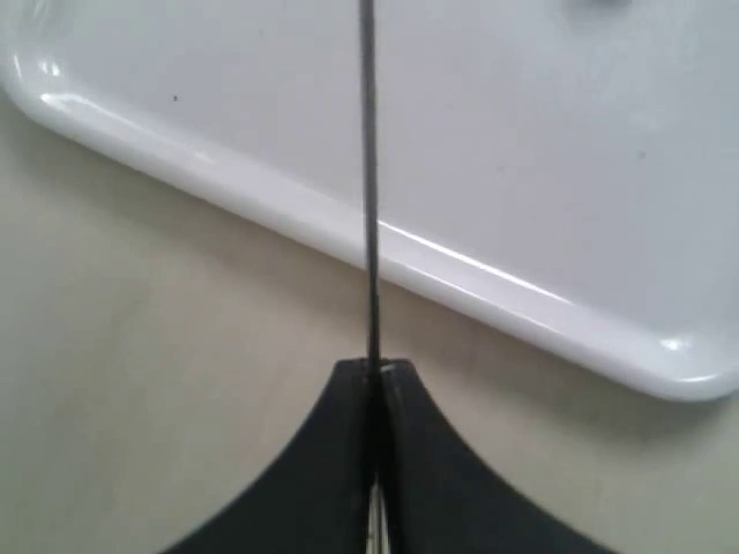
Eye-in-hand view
By my estimate, pixel (245, 472) is 18 centimeters from the camera.
Checking pixel (398, 444) against pixel (155, 438), the farther from the camera turns out to be pixel (155, 438).
Pixel (736, 68) and pixel (49, 525) are 26 centimeters apart.
Relative to the camera, pixel (49, 525) sits at a depth of 18 centimeters.
The 3D distance between pixel (155, 438) and pixel (202, 150) comes to 9 centimeters.
